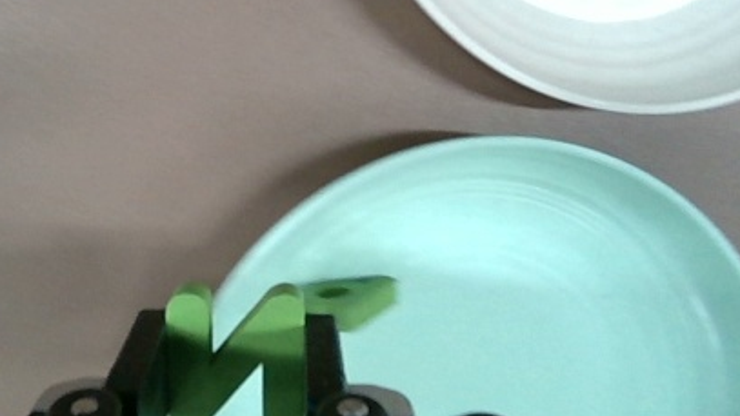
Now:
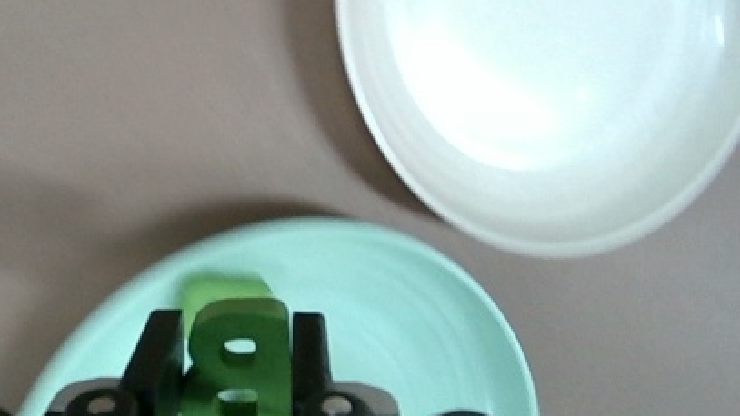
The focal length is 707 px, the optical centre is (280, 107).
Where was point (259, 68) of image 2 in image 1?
[304, 1]
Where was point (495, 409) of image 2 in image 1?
[706, 310]
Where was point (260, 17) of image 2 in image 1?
out of view
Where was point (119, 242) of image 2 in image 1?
[215, 230]
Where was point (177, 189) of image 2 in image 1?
[258, 158]
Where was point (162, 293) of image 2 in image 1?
[275, 270]
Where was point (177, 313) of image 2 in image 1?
on the gripper
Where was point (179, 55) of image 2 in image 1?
[213, 16]
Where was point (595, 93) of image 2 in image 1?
out of view
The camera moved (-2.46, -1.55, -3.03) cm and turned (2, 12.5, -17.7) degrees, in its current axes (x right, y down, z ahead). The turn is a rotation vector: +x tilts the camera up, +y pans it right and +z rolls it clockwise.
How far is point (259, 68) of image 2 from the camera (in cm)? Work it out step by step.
In image 1: (304, 1)
Lens distortion: small
Corrected for the turn = (304, 1) rotated by (-2, -12.5, 17.7) degrees = (179, 13)
Shift in x = 179 - 259 = -80 px
Pixels from centre = 179 - 280 = -101 px
Depth = (focal length × move right - pixels from centre × move ahead) / shift = (707 × (-2.46) - (-101) × (-3.03)) / (-80) = (-1739.22 - 306.03) / (-80) = -2045.25 / (-80) = 25.6 cm
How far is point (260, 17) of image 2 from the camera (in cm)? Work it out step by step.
In image 1: out of view, so can't triangulate
Estimated depth ≈ 25.5 cm
